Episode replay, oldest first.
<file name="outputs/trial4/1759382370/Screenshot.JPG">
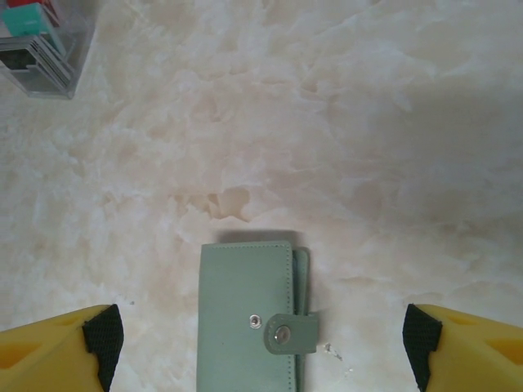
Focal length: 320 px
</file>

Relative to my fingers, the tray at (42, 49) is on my left.
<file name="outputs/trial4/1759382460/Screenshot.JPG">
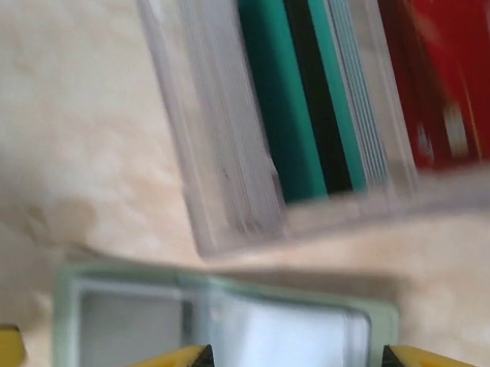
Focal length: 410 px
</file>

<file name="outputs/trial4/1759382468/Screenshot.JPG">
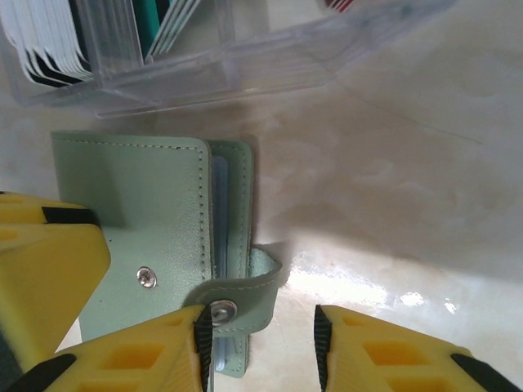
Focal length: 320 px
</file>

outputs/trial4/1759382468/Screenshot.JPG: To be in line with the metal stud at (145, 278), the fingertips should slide 45 mm left.
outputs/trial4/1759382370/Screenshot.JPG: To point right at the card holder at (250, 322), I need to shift 8 mm left and 93 mm down.
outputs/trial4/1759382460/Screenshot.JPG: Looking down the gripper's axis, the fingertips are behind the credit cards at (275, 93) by 65 mm.
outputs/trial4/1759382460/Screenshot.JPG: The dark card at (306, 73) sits 119 mm from the camera.
